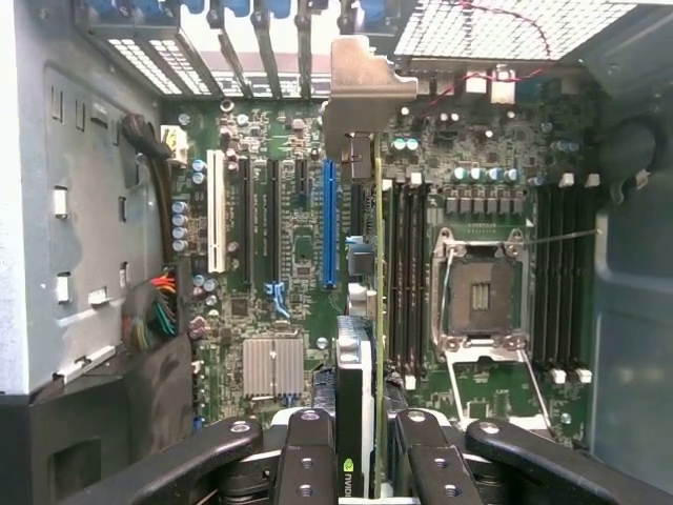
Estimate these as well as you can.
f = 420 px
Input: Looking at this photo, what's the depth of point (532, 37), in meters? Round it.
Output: 0.24 m
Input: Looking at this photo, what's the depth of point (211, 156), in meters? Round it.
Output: 0.29 m
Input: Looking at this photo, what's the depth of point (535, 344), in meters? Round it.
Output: 0.32 m
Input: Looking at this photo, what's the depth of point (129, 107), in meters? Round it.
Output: 0.25 m
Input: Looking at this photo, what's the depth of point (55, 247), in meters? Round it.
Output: 0.18 m
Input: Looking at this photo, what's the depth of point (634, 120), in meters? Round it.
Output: 0.28 m
